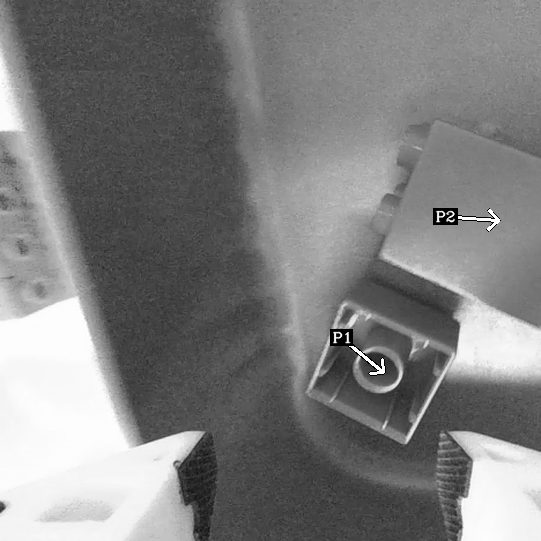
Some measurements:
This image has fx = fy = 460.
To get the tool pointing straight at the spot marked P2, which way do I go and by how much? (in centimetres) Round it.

right 3 cm; up 4 cm

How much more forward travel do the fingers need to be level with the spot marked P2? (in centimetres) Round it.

2 cm

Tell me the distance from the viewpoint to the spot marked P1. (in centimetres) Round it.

13 cm

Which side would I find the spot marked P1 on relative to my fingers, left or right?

right

